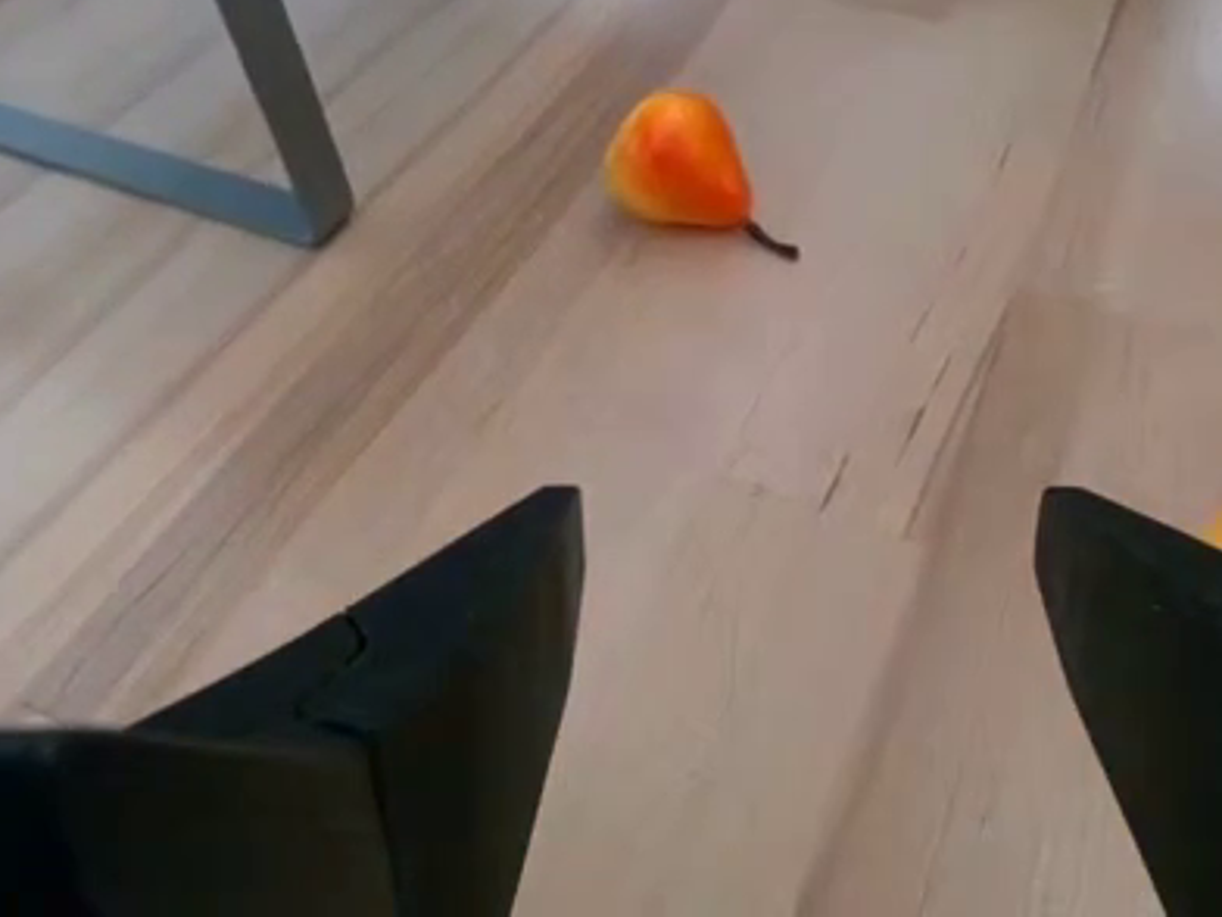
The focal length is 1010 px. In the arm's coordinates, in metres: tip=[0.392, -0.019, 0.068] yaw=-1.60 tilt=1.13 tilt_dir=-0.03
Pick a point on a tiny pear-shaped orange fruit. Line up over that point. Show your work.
Tiny pear-shaped orange fruit: pixel (678, 182)
Going straight down, the gripper lands at: (788, 805)
Error right in the image ≈ -0.021 m
Error up in the image ≈ 0.132 m
Image right, in the arm's axes = (cos(yaw), sin(yaw)) = (cos(-1.60), sin(-1.60)) = (-0.029, -1.000)
Image up, in the arm's axes = (-sin(yaw), cos(yaw)) = (1.000, -0.029)
Move = error right × image right + error up × image up = -0.021 × (-0.029, -1.000) + 0.132 × (1.000, -0.029) = (0.133, 0.017) m
Goal = tip + move = (0.392, -0.019) + (0.133, 0.017) = (0.525, -0.002) m
Distance to move = √(0.133² + 0.017²) = 0.134 m
Lined up already (within 0.02 m)? 0.134 ≥ 0.02, so no
